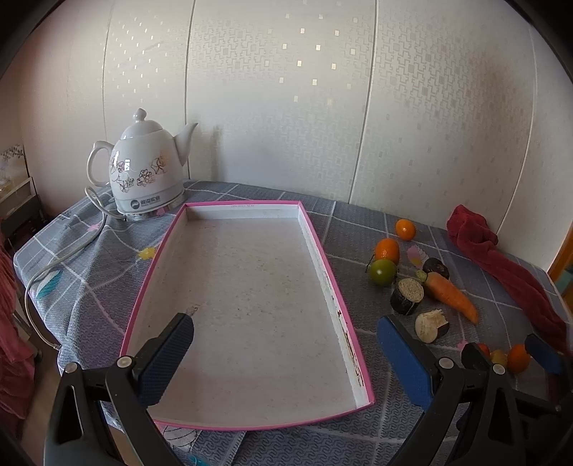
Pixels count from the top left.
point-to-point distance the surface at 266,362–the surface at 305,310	0.07m
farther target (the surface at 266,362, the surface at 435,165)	the surface at 435,165
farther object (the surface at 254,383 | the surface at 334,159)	the surface at 334,159
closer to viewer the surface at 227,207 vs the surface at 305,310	the surface at 305,310
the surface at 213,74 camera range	0.34m
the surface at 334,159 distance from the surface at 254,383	0.39m
